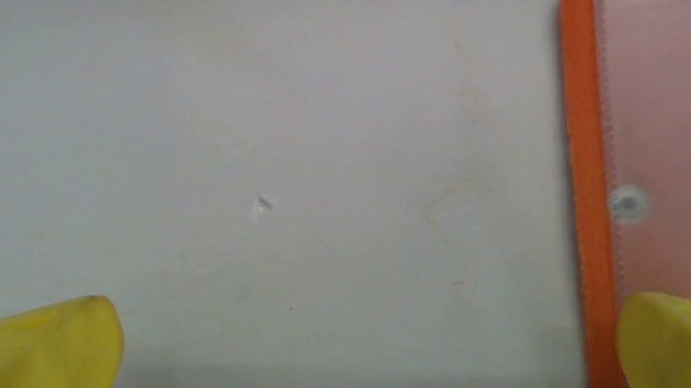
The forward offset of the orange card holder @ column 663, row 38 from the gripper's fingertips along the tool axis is 3.7 centimeters.
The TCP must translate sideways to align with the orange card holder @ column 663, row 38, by 6.4 centimeters right.
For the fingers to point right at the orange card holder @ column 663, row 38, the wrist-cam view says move up.
